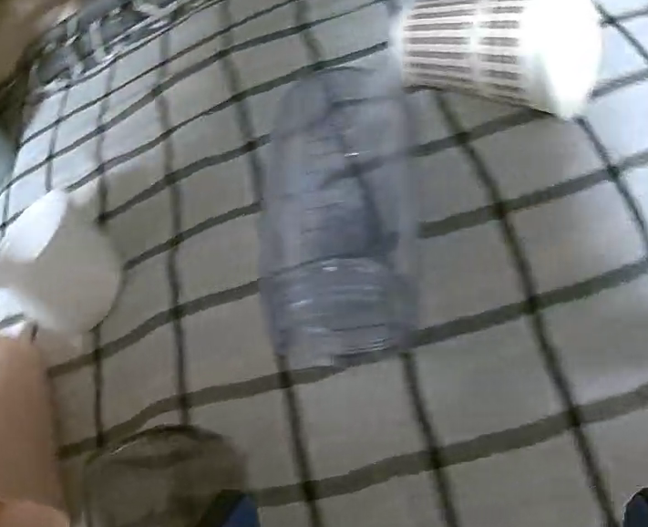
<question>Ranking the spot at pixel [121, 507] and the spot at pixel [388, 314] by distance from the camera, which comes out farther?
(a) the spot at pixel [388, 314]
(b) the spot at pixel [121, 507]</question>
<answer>b</answer>
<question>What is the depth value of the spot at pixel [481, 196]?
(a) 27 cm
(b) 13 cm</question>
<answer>a</answer>
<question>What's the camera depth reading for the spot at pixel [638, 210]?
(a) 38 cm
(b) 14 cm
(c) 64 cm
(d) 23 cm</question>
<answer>d</answer>
